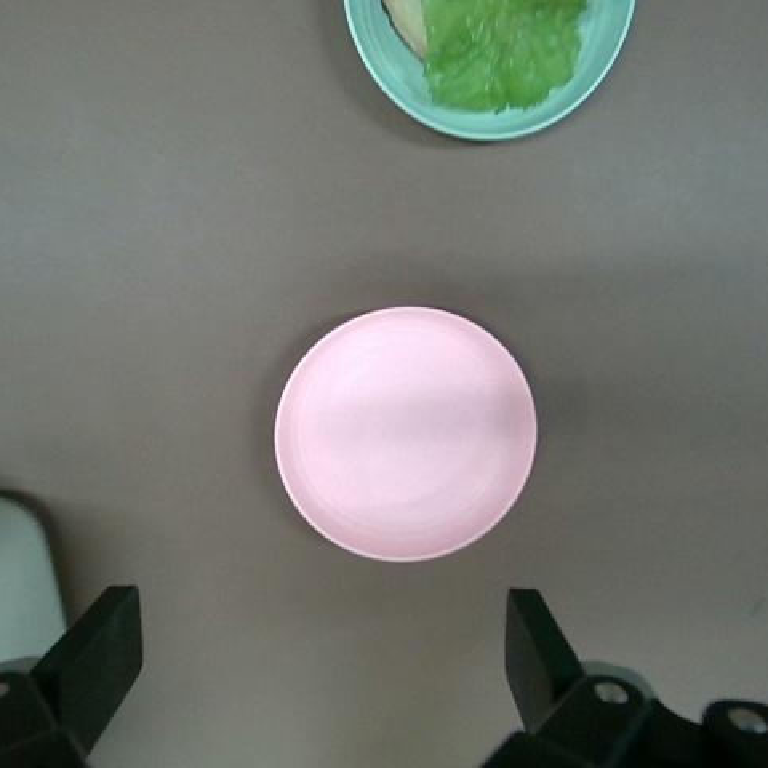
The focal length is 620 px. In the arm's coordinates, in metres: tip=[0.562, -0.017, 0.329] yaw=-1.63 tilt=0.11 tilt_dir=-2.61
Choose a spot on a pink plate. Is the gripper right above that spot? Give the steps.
Pink plate: pixel (408, 428)
Spot straight below the gripper: (322, 398)
Gap right in the picture ≈ 0.067 m
Gap up in the picture ≈ -0.027 m
Picture right, in the arm's axes = (cos(yaw), sin(yaw)) = (cos(-1.63), sin(-1.63)) = (-0.059, -0.998)
Picture up, in the arm's axes = (-sin(yaw), cos(yaw)) = (0.998, -0.059)
Move = gap right * picture right + gap up * picture up = 0.067 * (-0.059, -0.998) + (-0.027) * (0.998, -0.059) = (-0.031, -0.065) m
New position = tip + move = (0.562, -0.017) + (-0.031, -0.065) = (0.531, -0.082) m
Distance to move = sqrt((-0.031)^2 + (-0.065)^2) = 0.072 m
Lined up (within 0.02 m)? 0.072 >= 0.02, so no
